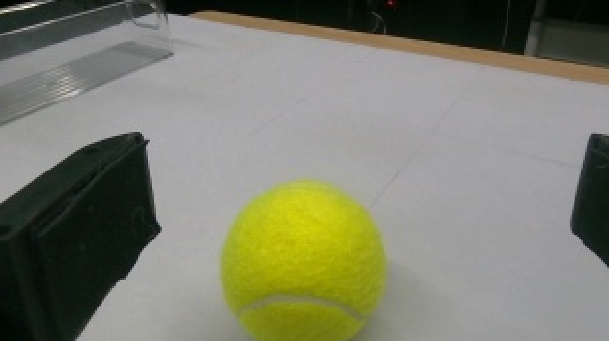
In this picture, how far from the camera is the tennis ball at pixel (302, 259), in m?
0.144 m
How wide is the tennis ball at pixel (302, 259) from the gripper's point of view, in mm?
62 mm
